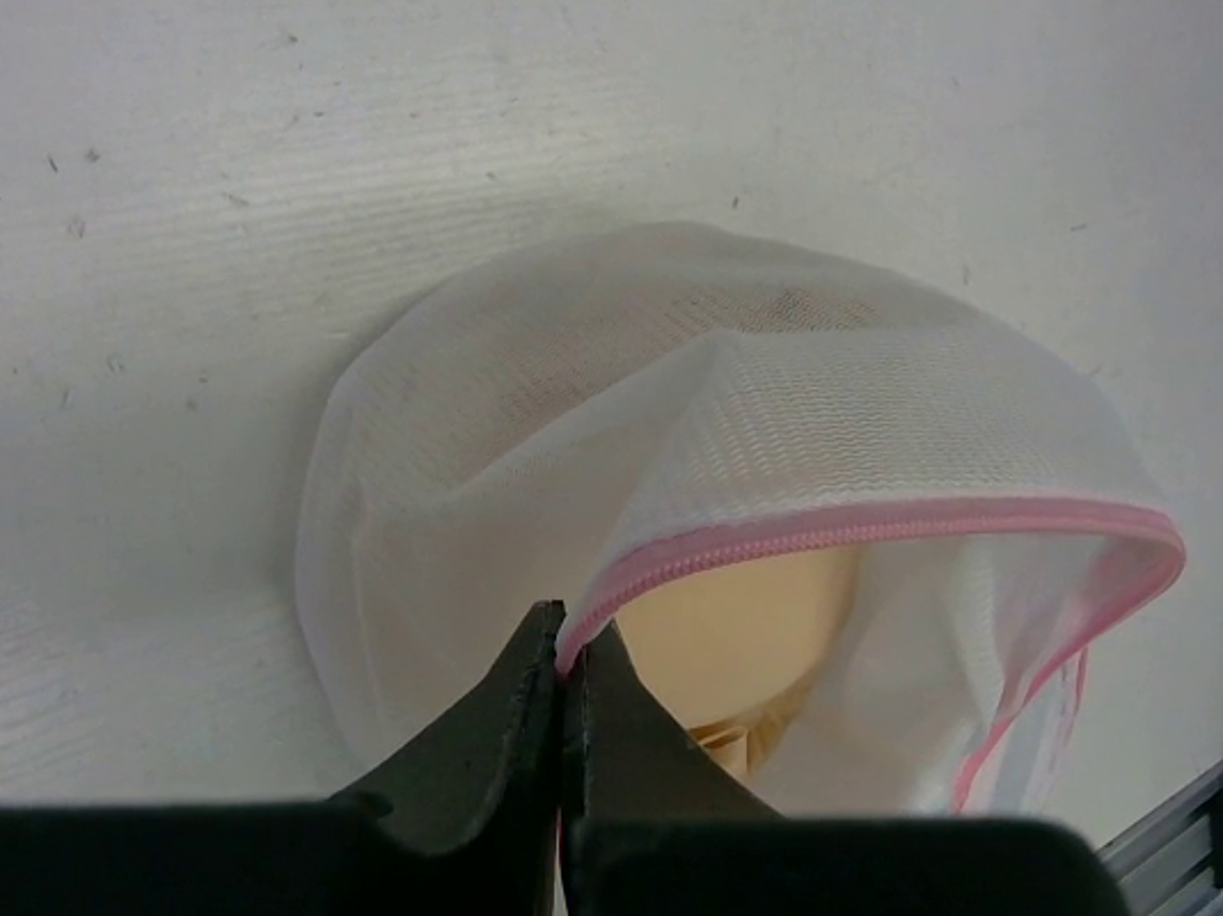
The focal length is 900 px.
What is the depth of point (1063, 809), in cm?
38.5
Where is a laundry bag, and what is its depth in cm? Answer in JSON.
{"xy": [859, 520], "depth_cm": 11.8}
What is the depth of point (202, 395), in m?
0.210
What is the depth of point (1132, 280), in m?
0.361
